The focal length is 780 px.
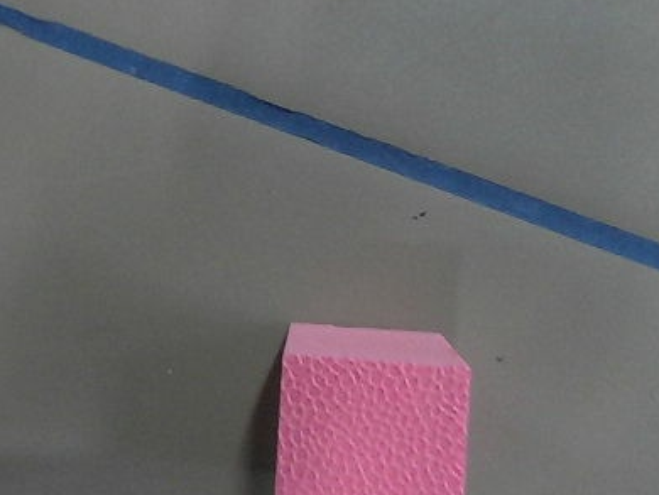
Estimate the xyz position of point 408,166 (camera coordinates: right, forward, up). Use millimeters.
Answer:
(31, 311, 32)

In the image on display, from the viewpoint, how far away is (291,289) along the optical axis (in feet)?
1.03

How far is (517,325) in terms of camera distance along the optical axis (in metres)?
0.31

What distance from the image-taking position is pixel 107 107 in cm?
31.0

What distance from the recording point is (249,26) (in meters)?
0.31

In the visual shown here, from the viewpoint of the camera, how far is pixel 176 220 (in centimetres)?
31.2

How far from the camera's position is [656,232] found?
312mm

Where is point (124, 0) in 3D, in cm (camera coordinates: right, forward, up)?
(-8.3, 30.8, 10.0)

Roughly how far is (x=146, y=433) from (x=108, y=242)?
0.256 ft

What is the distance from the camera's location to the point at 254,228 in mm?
312

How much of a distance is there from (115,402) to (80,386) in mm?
16

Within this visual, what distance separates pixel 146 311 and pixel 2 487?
9.2 centimetres

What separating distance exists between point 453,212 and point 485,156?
0.03 m

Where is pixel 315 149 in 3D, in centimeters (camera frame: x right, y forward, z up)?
(-0.6, 31.0, 3.9)

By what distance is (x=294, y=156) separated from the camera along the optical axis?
1.019ft

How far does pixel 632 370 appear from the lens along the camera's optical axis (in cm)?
31.4

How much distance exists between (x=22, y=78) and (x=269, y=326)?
0.14m

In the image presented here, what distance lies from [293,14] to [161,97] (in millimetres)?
63
